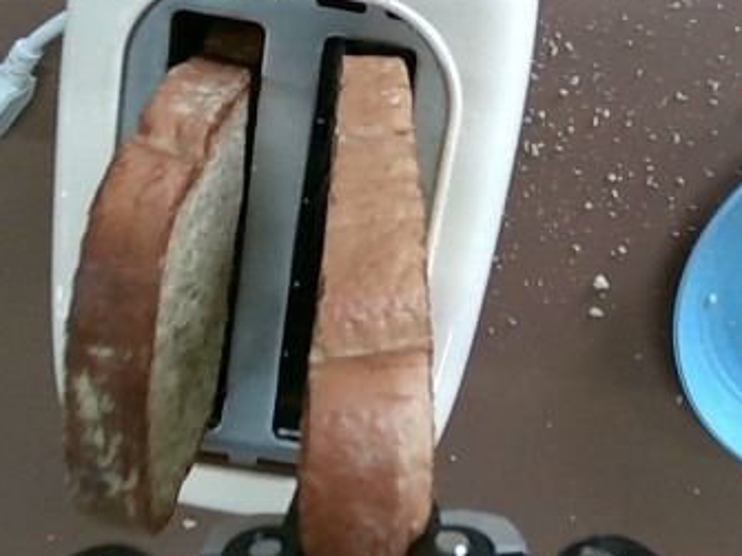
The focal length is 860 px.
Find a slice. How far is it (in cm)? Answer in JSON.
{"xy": [147, 320], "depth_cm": 17.2}
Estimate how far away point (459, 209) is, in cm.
23.9
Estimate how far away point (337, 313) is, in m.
0.130
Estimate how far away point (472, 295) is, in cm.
25.5
